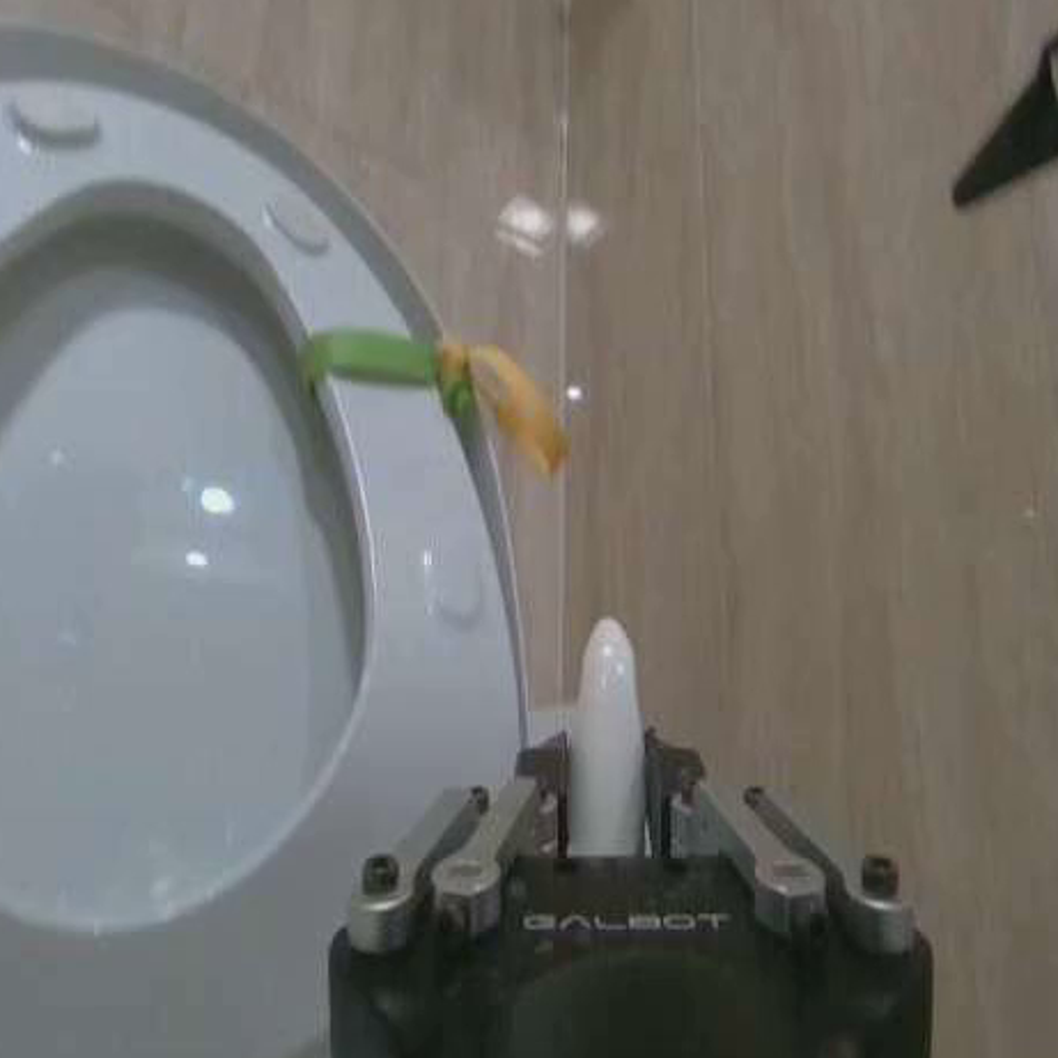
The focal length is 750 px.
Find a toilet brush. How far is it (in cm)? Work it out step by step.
Position in the image: (604, 756)
Endpoints: (570, 737), (643, 737)
Apparent size = 643 - 570 = 73 px
Actual size ~ 1.9 cm
Depth = focal length * actual size / apparent size = 750 * 1.9 / 73 = 19.5 cm
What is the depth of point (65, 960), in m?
0.28
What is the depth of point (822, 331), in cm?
66.4
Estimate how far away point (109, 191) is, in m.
0.42
